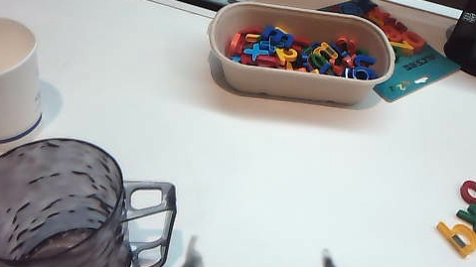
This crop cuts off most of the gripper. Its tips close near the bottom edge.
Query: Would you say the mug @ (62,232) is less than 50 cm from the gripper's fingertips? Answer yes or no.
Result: yes
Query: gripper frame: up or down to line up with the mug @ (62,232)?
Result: down
